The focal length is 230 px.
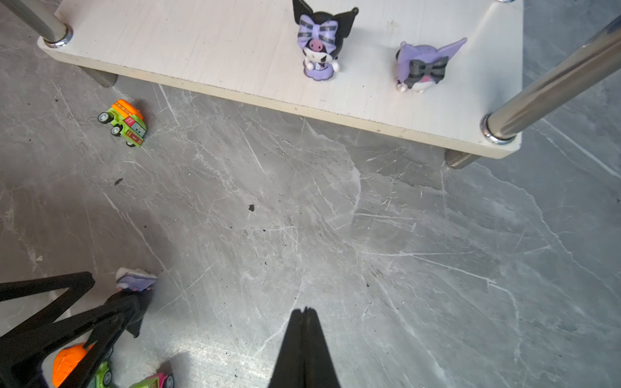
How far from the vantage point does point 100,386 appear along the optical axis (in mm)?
211

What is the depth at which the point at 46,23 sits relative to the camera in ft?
0.717

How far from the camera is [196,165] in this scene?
0.275 meters

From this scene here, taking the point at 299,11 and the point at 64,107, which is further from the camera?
the point at 64,107

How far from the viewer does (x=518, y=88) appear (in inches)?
8.77

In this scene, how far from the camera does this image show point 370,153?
0.279m

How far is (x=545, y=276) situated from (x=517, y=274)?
0.091 feet

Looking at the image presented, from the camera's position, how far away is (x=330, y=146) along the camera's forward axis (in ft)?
0.921

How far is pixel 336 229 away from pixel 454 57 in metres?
0.203

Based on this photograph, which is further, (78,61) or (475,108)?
(78,61)

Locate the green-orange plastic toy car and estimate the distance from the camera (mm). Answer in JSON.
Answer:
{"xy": [125, 122], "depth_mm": 258}

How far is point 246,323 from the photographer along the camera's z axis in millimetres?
237

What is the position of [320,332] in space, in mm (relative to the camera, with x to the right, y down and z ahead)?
(3, 44, 79)

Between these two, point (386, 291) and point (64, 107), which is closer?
point (386, 291)

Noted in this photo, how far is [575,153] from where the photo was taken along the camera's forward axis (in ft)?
0.915

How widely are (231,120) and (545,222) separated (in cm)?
37.8

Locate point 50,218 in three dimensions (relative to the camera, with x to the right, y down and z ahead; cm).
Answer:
(-30.5, 2.6, 26.0)

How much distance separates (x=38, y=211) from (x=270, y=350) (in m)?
0.311
